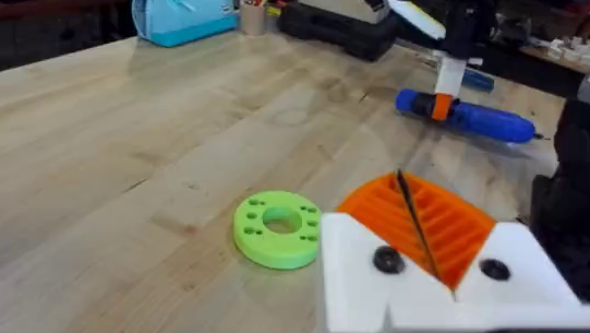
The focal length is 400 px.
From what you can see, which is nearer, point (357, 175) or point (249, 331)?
point (249, 331)

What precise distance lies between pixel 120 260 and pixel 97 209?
66mm

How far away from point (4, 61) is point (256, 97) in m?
1.979

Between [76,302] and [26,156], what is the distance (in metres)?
0.194

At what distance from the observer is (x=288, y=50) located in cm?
73.0

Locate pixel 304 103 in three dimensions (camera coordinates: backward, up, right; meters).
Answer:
(-0.585, 0.094, 0.015)

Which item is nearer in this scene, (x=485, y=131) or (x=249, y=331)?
(x=249, y=331)

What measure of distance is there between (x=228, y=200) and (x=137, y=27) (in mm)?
428

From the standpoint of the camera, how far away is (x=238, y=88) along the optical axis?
0.587m

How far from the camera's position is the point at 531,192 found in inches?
19.24

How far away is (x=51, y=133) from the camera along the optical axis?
44.1cm

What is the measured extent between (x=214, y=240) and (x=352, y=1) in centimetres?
60.0

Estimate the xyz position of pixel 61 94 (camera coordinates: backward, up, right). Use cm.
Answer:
(-50.6, 9.1, -29.4)

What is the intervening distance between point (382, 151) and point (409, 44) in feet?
1.521

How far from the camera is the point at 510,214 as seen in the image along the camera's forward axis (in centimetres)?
44.9

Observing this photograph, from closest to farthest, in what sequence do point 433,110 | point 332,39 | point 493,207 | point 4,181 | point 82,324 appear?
point 82,324, point 4,181, point 493,207, point 433,110, point 332,39

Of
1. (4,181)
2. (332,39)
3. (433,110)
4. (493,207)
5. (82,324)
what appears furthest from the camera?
(332,39)

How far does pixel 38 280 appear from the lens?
30.3 cm

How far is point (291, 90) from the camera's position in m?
0.609

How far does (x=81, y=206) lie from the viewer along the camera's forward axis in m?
0.366

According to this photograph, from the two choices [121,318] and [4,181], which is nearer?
[121,318]

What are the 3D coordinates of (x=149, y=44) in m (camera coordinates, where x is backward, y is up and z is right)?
(-0.662, 0.203, -0.241)

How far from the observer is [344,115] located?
0.573 metres
